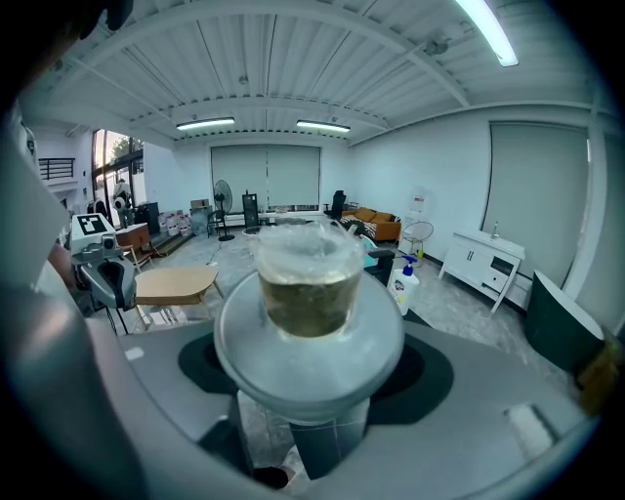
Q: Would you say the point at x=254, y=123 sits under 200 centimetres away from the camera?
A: no
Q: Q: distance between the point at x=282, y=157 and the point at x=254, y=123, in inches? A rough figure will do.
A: around 57 inches
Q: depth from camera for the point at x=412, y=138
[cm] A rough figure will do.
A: around 239 centimetres
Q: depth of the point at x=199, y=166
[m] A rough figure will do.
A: around 3.63 metres
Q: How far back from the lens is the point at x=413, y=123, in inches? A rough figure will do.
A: around 88 inches
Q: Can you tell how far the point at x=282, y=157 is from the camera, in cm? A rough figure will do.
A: around 438 centimetres
